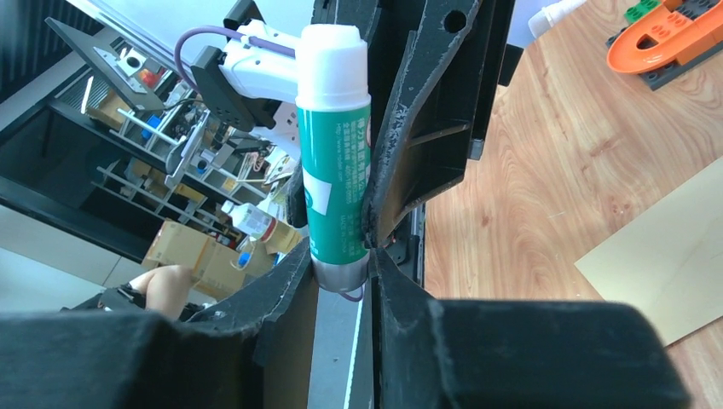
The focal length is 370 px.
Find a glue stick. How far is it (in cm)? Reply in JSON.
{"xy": [332, 98], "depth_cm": 8.8}
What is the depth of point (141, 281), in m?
1.140
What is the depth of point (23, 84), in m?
3.670
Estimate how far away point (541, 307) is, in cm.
3.4
